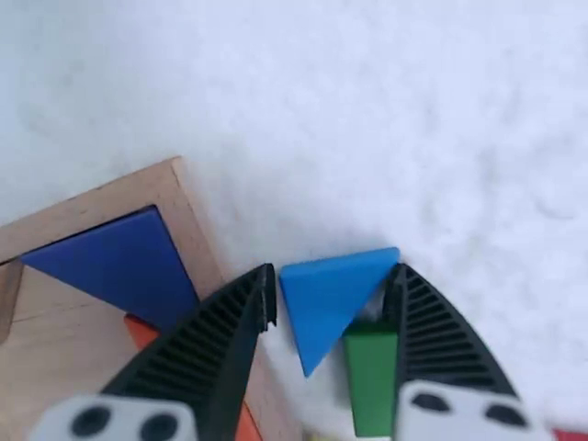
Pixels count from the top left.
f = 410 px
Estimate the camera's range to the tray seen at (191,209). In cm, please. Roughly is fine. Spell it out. Twelve centimetres.
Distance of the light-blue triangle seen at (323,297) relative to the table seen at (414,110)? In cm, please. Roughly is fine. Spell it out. Six centimetres.
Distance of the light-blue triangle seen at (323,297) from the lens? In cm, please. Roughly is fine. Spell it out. Twelve centimetres.
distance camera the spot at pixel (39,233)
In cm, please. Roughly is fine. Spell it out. Twelve centimetres.
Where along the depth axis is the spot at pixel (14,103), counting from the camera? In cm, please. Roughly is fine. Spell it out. Twelve centimetres.
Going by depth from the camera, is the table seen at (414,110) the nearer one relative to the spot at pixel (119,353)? Yes.
